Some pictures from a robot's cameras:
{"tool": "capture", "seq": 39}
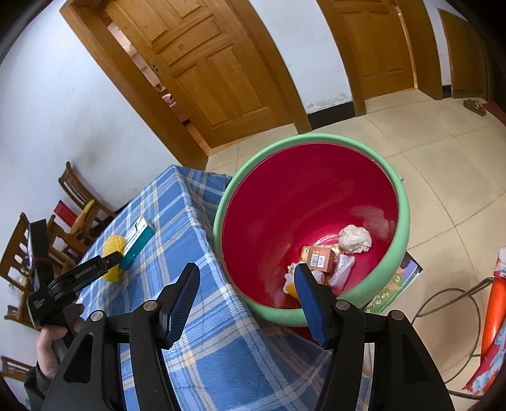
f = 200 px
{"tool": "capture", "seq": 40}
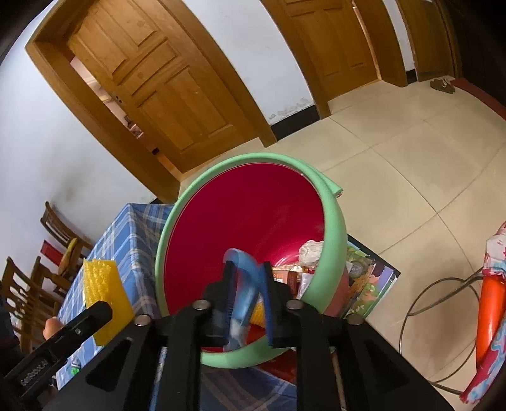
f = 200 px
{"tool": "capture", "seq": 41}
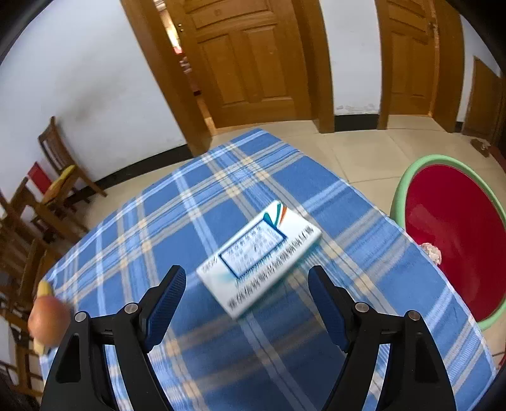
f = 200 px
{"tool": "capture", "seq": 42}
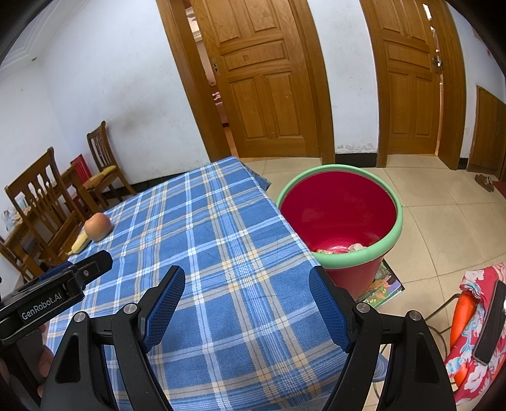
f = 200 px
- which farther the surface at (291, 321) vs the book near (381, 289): book near (381, 289)
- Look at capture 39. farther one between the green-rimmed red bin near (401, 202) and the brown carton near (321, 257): brown carton
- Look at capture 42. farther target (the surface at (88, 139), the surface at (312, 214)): surface at (88, 139)
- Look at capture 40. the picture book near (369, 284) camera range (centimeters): 30.5
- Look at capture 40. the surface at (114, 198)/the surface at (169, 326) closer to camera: surface at (169, 326)
